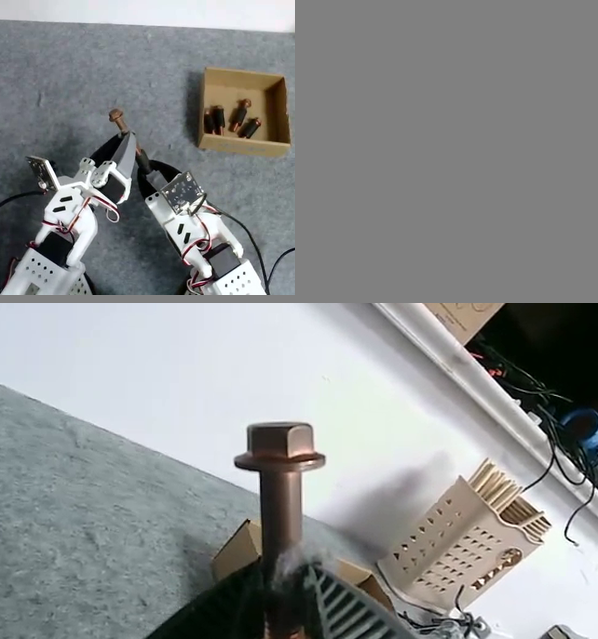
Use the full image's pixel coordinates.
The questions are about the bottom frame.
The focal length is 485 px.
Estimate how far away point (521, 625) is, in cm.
97.9
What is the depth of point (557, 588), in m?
0.93
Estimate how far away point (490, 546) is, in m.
0.60
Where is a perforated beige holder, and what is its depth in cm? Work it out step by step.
Location: (473, 537)
Endpoints: (408, 599), (517, 495)
Span in the image = √((517 − 408)² + (599 − 495)²) = 151 px
Actual span ≈ 19.6 cm
Depth = focal length × actual span / span in the image = 485 × 19.6 / 151 = 63.0 cm
